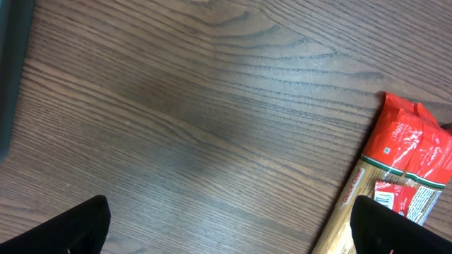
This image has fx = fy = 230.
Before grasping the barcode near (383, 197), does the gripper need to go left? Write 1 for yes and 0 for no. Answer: 0
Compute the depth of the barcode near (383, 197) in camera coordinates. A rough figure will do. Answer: 214 millimetres
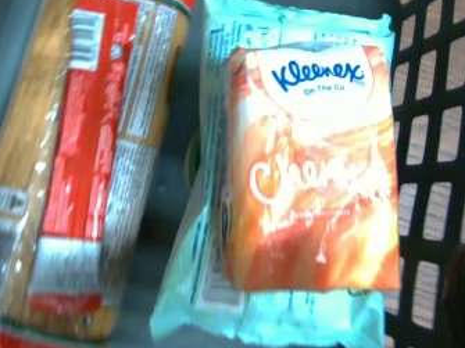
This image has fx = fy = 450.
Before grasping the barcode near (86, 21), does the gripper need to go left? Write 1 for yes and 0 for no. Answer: 1
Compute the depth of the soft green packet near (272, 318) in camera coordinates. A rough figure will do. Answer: 156 millimetres
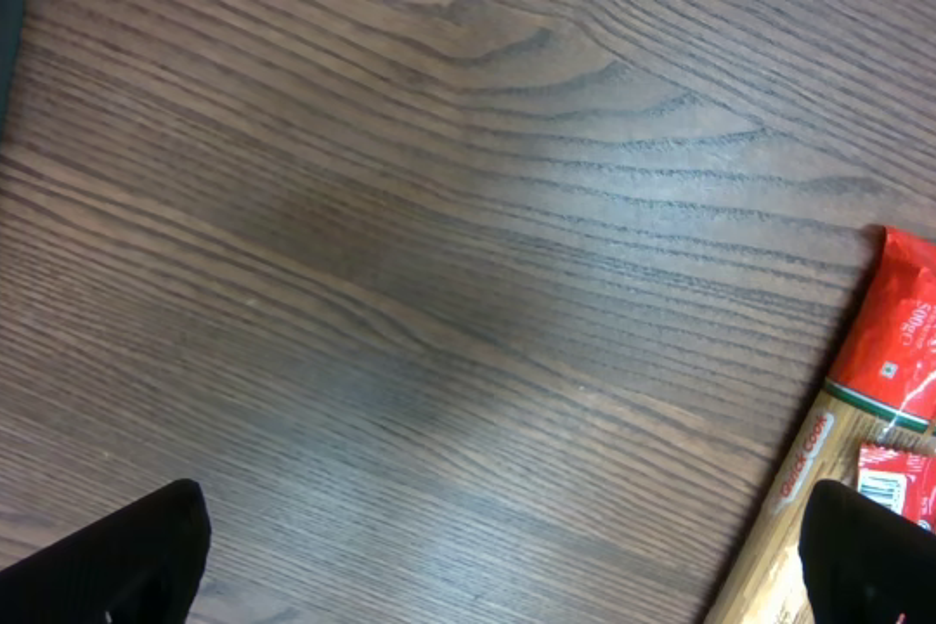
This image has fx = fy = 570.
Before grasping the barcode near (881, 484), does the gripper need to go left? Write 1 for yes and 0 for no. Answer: 0
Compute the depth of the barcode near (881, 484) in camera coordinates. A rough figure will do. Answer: 214 millimetres
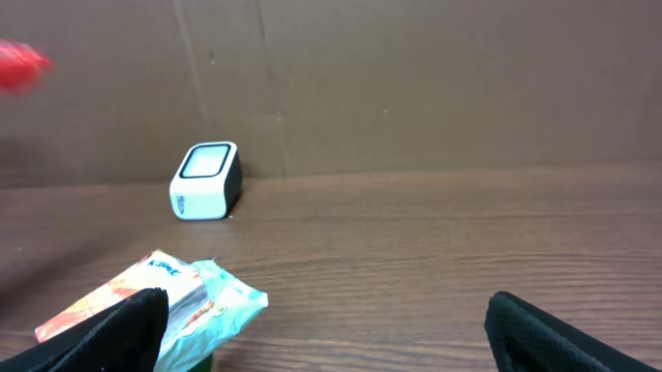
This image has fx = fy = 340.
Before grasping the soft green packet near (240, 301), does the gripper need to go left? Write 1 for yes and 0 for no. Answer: 1
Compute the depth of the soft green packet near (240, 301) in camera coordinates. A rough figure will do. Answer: 205 millimetres
